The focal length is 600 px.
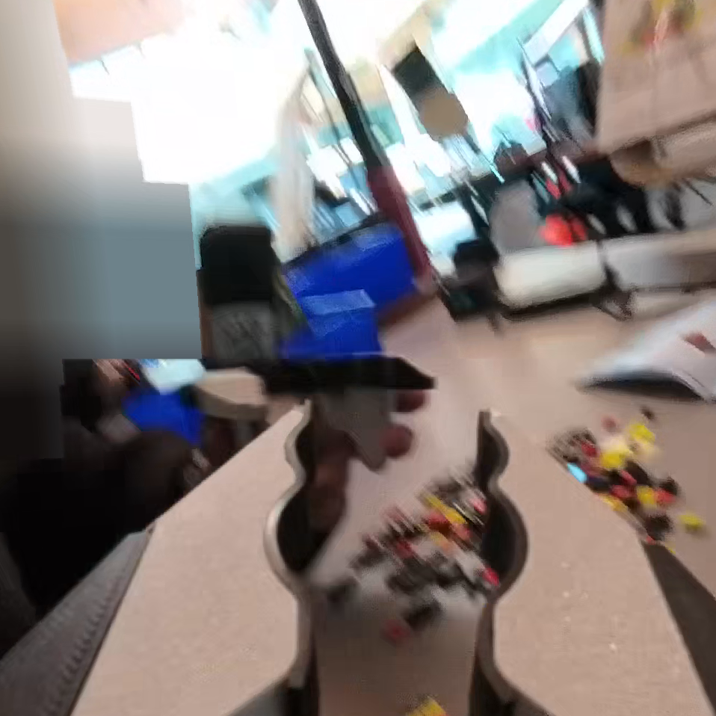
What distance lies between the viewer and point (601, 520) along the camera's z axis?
0.298ft

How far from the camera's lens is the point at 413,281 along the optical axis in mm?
1074

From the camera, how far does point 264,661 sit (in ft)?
0.224

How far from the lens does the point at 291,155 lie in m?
1.528

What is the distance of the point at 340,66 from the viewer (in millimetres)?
1899

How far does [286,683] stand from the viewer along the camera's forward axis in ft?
0.214

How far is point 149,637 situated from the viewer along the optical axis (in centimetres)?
7.3

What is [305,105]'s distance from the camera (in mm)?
1463

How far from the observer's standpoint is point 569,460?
0.378 metres
